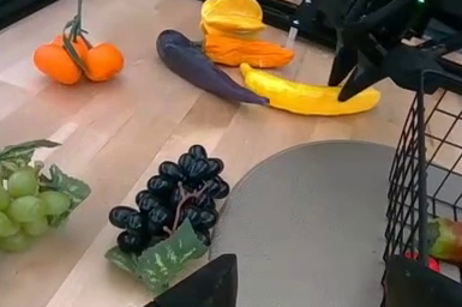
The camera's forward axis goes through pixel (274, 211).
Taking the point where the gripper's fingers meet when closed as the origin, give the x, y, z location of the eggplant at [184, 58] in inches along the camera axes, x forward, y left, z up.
(13.5, 4.6, 7.8)
